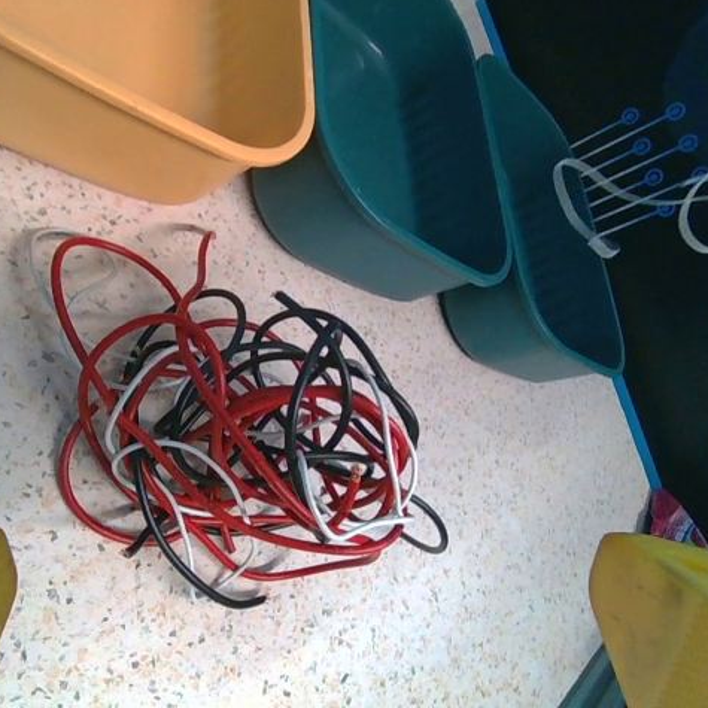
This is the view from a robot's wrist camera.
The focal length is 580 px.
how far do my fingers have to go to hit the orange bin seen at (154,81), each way 2.8 inches to the left, 2.4 inches up and 9.3 inches forward.
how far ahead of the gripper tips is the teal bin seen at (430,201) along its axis Approx. 13.1 inches.
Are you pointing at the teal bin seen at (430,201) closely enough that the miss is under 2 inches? No.
